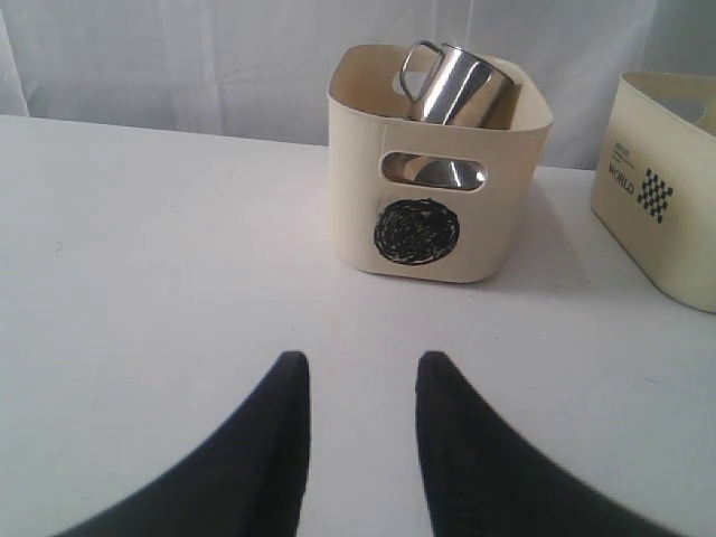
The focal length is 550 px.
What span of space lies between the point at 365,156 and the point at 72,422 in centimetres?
25.3

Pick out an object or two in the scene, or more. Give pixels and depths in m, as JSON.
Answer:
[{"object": "circle bin", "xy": [431, 168], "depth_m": 0.427}]

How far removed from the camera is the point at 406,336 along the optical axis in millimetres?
411

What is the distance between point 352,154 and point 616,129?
0.32 meters

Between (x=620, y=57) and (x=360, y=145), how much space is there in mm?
461

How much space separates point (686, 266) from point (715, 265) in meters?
0.02

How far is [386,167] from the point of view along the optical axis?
1.353 ft

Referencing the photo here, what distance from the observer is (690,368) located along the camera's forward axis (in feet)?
1.34

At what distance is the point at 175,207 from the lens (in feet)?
1.81

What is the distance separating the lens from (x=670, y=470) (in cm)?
32.6

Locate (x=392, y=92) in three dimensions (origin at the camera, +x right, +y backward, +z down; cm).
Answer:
(4.0, -61.3, -16.8)

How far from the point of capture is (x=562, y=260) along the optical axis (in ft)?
1.74

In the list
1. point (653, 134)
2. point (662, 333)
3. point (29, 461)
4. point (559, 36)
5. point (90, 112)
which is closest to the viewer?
point (29, 461)

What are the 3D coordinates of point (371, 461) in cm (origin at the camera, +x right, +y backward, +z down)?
(0.9, -31.2, 12.3)

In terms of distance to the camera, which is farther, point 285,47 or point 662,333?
point 285,47

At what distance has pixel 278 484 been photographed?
81mm

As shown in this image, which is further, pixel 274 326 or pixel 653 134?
pixel 653 134

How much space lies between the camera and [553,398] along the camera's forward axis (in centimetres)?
36.8
